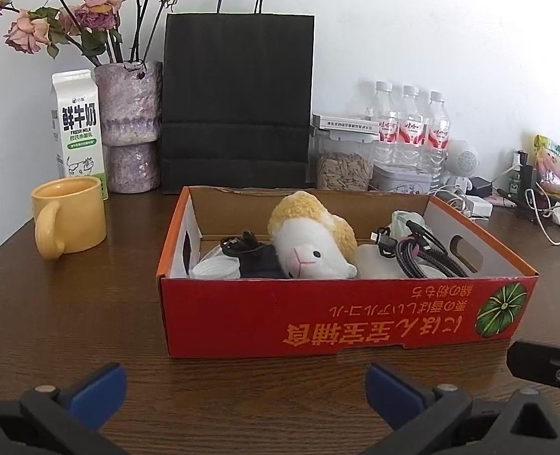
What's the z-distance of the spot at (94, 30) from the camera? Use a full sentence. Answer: From the lens, the spot at (94, 30) is about 19.9 in away.
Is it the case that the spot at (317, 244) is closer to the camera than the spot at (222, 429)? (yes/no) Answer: no
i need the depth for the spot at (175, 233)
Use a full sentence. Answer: The spot at (175, 233) is at a depth of 12.3 in.
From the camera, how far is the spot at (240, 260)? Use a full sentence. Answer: The camera is separated from the spot at (240, 260) by 12.7 in.
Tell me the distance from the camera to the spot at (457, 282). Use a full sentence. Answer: The spot at (457, 282) appears at a camera distance of 10.6 in.
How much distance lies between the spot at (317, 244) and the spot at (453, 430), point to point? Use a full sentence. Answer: The straight-line distance between the spot at (317, 244) and the spot at (453, 430) is 9.3 in.
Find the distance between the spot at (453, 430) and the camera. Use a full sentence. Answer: Seen from the camera, the spot at (453, 430) lies at a depth of 2.9 in.
